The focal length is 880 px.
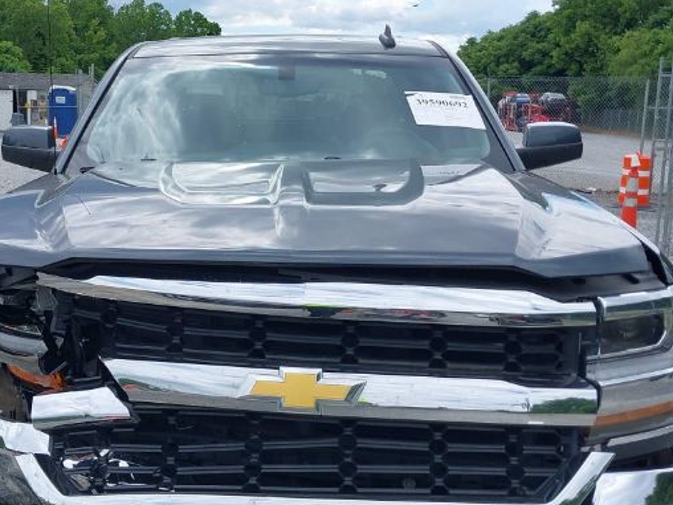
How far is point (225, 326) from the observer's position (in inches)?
82.9

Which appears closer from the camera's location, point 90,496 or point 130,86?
point 90,496

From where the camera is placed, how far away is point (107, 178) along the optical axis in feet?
9.49

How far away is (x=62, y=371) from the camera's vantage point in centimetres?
218

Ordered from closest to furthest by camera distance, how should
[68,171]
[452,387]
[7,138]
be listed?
[452,387] → [68,171] → [7,138]

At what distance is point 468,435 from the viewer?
83.5 inches

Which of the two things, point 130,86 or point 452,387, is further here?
point 130,86

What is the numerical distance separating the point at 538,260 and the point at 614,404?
1.22ft

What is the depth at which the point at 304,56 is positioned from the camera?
3.86 metres

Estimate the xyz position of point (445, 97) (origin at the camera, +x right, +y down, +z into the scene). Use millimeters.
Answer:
(447, -640, 3704)

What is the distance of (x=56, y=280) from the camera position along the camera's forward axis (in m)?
2.11

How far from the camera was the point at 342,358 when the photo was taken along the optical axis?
2.08 metres

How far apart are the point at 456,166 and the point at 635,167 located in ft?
24.9

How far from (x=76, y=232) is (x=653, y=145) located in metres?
12.6

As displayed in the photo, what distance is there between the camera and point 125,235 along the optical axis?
2198 mm

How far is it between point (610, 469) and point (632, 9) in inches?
2815

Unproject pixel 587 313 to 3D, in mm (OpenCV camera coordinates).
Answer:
(572, 139, 2090)

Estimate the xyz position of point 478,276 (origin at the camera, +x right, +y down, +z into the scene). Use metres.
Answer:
(0.34, 0.06, 2.15)

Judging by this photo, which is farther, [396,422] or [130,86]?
[130,86]

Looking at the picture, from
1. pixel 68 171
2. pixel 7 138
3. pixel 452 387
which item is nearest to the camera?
pixel 452 387

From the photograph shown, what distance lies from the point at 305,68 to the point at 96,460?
217cm

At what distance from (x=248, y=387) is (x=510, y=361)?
62cm

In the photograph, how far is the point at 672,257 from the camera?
933 centimetres
